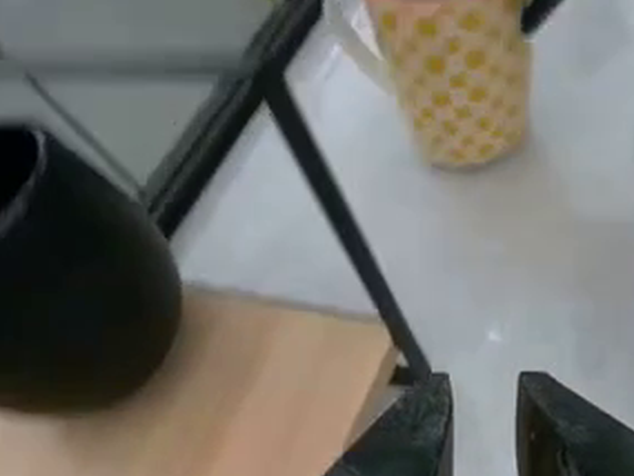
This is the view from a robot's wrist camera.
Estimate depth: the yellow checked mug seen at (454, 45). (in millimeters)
336 mm

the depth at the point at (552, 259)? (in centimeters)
34.7 cm

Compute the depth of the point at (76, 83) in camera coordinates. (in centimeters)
265.4 cm

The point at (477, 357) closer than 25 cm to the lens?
no

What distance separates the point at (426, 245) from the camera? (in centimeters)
38.5 cm

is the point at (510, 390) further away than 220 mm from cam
yes

